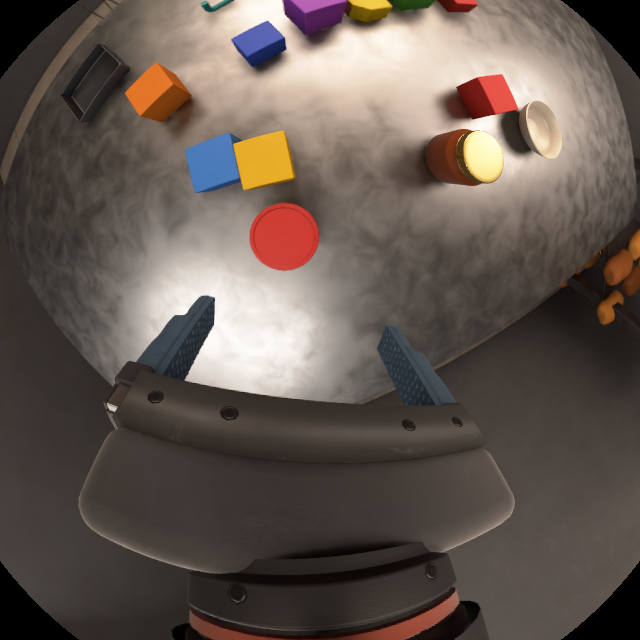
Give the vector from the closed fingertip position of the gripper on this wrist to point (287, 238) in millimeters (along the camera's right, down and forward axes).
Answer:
(-31, -112, 156)

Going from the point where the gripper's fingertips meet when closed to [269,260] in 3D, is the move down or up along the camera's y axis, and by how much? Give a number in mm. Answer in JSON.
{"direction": "up", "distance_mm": 86}

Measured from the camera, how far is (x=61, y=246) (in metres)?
0.302

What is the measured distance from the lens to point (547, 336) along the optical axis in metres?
1.257

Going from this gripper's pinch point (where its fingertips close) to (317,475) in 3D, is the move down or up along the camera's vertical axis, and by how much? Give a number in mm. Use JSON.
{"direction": "down", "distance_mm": 30}

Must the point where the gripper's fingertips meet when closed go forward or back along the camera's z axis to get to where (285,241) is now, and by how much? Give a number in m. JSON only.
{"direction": "forward", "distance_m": 0.158}

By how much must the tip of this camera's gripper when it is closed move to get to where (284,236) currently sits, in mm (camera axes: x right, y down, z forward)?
(-35, -114, 154)

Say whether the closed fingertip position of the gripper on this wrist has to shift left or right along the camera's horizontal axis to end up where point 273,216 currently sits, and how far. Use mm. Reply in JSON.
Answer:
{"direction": "left", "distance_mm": 49}

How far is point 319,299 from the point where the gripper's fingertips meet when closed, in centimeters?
27.0

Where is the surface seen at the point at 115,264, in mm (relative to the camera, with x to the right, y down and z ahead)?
(-405, -110, 349)

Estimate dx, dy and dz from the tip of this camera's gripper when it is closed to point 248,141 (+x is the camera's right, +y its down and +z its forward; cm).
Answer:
(-7.4, -21.8, 7.4)

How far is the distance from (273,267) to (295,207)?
0.291 ft

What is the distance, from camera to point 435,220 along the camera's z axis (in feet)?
1.145

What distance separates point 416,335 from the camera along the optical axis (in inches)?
18.61

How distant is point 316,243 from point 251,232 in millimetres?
89

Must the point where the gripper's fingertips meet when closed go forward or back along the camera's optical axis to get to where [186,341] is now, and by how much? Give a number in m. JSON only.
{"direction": "back", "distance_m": 0.056}

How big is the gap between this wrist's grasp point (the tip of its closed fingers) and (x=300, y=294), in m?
0.265

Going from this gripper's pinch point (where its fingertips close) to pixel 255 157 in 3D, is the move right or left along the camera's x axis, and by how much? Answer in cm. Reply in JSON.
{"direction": "left", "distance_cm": 6.6}

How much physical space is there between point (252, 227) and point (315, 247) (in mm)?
89

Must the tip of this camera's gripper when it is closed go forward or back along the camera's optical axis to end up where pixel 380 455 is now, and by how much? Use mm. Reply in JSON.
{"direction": "back", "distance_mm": 100}
